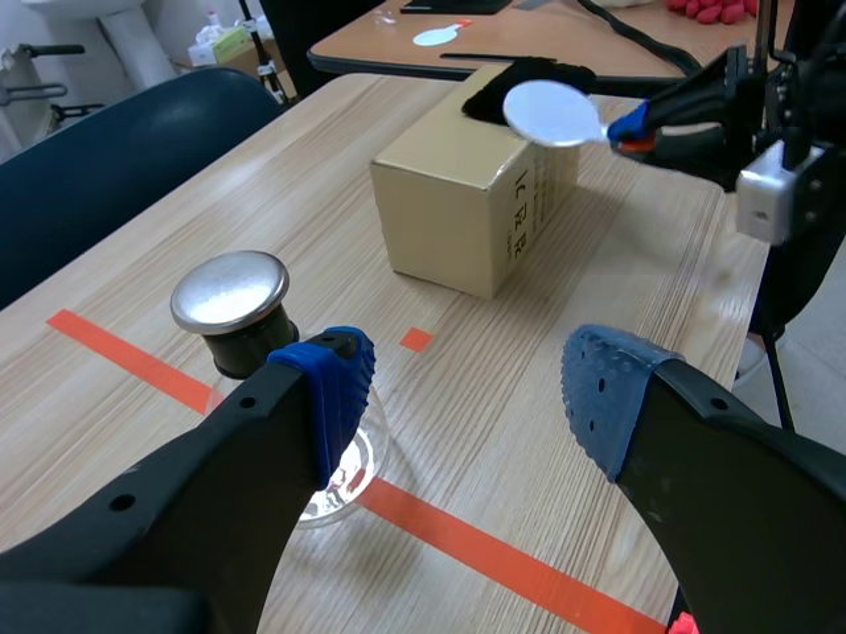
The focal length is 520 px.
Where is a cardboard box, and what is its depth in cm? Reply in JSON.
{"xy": [468, 194], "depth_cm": 34.2}
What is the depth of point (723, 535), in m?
0.088
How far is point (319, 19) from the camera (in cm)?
100.8
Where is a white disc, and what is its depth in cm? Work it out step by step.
Location: (545, 111)
Opposite edges: (504, 113), (598, 113)
Span in pixels = 598 - 504 = 94 px
Real span ≈ 7.0 cm
Distance = focal length * real span / span in pixels = 520 * 7.0 / 94 = 38.7 cm
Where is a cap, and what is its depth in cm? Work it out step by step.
Location: (233, 289)
Opposite edges: (175, 320), (283, 265)
Span in pixels = sqrt((283 - 175)^2 + (320 - 265)^2) = 121 px
Real span ≈ 4.8 cm
Distance = focal length * real span / span in pixels = 520 * 4.8 / 121 = 20.6 cm
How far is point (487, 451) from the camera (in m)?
0.318
